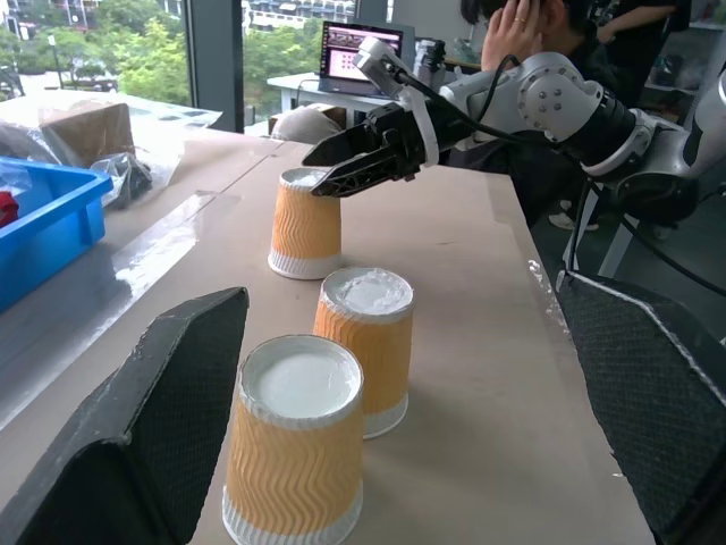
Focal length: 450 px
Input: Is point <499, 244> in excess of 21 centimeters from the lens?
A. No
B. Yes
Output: B.
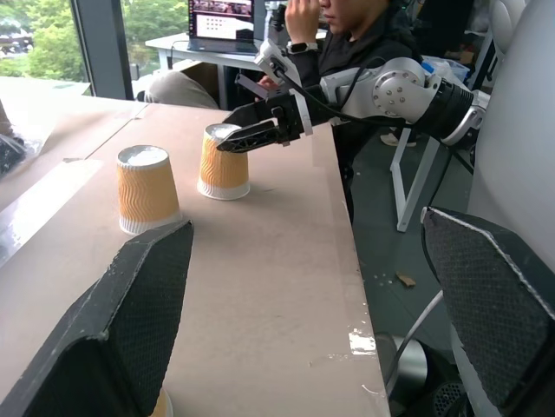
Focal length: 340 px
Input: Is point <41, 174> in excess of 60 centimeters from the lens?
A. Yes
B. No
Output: B.
